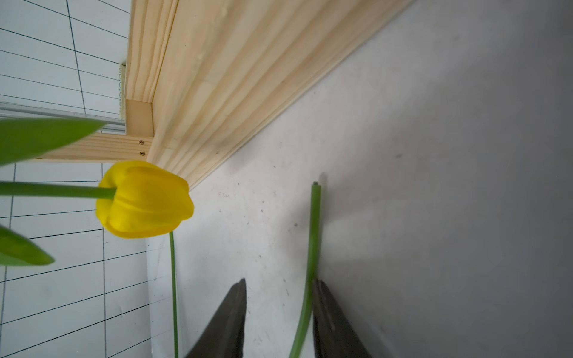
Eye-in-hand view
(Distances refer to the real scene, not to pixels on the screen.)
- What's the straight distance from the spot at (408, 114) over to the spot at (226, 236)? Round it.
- about 16 cm
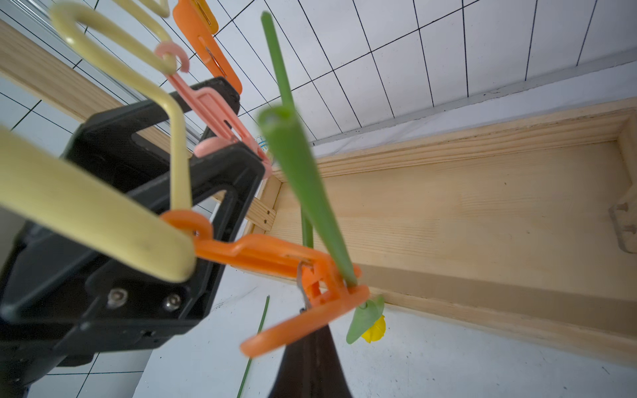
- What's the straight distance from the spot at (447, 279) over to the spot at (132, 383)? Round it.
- about 77 cm
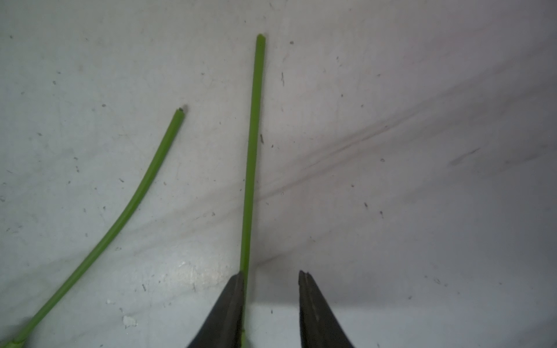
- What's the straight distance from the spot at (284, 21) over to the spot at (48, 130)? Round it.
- about 15 cm
